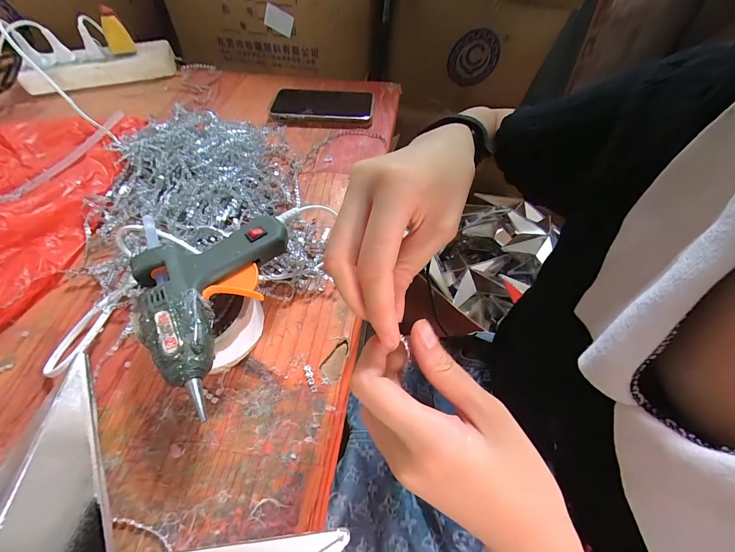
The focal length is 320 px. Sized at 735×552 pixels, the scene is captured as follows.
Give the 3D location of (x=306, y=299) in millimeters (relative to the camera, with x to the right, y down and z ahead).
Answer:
(-57, 21, 294)

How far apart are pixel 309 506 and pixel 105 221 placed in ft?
1.148

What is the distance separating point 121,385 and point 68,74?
60.0cm

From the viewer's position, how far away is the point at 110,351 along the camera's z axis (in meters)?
0.264

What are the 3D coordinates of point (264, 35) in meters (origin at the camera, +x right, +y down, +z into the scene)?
(-0.568, -1.329, 1.759)

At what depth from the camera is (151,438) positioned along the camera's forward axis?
0.748 ft

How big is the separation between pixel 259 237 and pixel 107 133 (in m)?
0.367

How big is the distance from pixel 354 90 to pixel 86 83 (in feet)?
1.530

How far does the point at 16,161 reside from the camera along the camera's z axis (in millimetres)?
397

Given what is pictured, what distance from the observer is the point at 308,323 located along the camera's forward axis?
279 millimetres

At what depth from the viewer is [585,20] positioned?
113.0cm

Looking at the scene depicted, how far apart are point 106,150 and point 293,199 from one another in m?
0.260

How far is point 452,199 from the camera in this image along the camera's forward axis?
169mm

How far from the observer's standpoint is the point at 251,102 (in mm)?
522

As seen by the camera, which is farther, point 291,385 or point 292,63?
point 292,63

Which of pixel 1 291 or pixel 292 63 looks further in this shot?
pixel 292 63

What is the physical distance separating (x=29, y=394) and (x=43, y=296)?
0.099 meters

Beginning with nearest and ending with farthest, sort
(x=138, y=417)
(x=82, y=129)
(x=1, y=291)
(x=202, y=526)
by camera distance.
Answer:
(x=202, y=526) → (x=138, y=417) → (x=1, y=291) → (x=82, y=129)

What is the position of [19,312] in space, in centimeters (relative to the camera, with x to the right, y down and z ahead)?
(-31.2, 3.2, 28.5)

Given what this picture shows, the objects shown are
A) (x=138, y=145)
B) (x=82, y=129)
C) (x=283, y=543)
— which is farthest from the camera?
(x=82, y=129)

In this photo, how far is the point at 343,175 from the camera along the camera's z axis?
39.8 cm

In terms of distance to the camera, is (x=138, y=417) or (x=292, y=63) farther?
(x=292, y=63)

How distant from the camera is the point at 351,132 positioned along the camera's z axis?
0.455 metres
